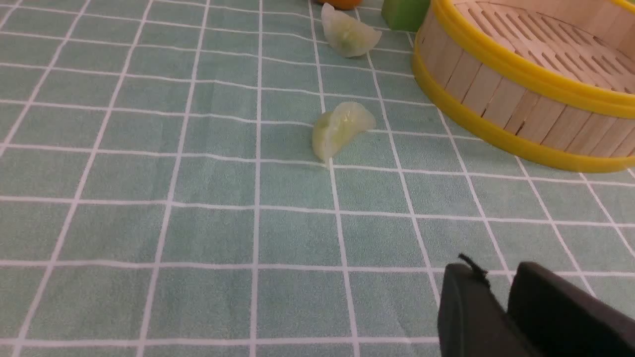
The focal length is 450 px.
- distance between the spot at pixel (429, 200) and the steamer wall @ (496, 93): 9.6 cm
